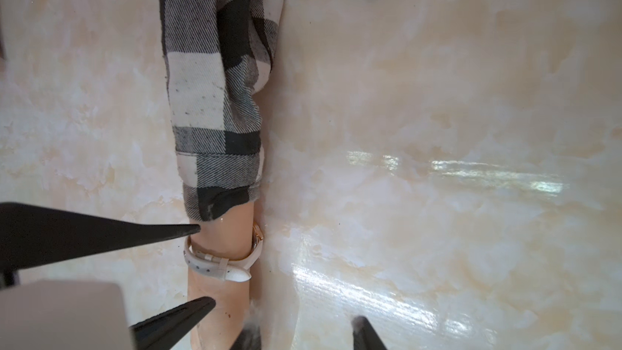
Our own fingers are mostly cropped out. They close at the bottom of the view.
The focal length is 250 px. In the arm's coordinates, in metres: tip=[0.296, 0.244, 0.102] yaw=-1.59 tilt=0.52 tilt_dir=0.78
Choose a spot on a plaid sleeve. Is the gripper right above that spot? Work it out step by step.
Plaid sleeve: at (219, 13)
Going straight down, the gripper lands at: (350, 257)
Gap right in the image ≈ -0.069 m
Gap up in the image ≈ 0.141 m
Image right, in the arm's axes = (cos(yaw), sin(yaw)) = (cos(-1.59), sin(-1.59)) = (-0.019, -1.000)
Image up, in the arm's axes = (-sin(yaw), cos(yaw)) = (1.000, -0.019)
Move = gap right × image right + gap up × image up = -0.069 × (-0.019, -1.000) + 0.141 × (1.000, -0.019) = (0.142, 0.066) m
Goal = tip + move = (0.296, 0.244) + (0.142, 0.066) = (0.438, 0.310) m
Length of the move = √(0.142² + 0.066²) = 0.157 m
Lined up (within 0.02 m)? 0.157 ≥ 0.02, so no
